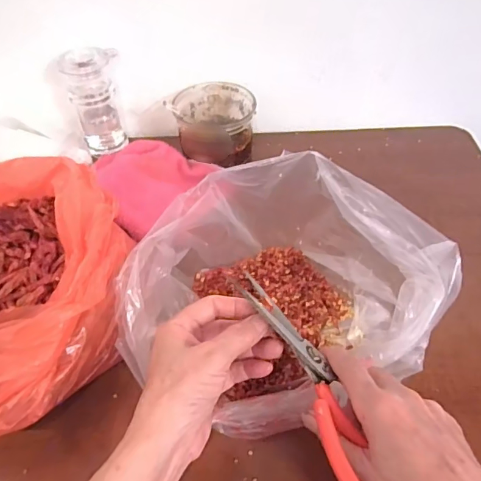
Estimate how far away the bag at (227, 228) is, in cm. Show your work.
Edges: (160, 217), (419, 372)
Real size: about 26.0 cm
Size in pixels = sqrt((419 - 160)^2 + (372 - 217)^2) = 302 px
Focal length: about 450 px
Distance = focal length * real size / size in pixels = 450 * 26.0 / 302 = 38.7 cm
